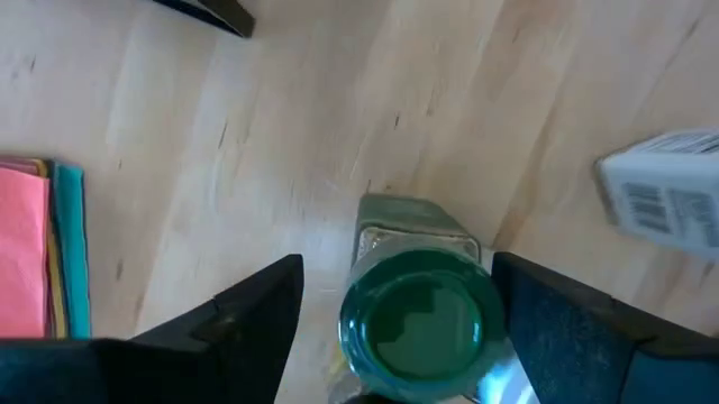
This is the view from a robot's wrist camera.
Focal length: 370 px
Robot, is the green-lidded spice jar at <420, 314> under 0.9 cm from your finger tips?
No.
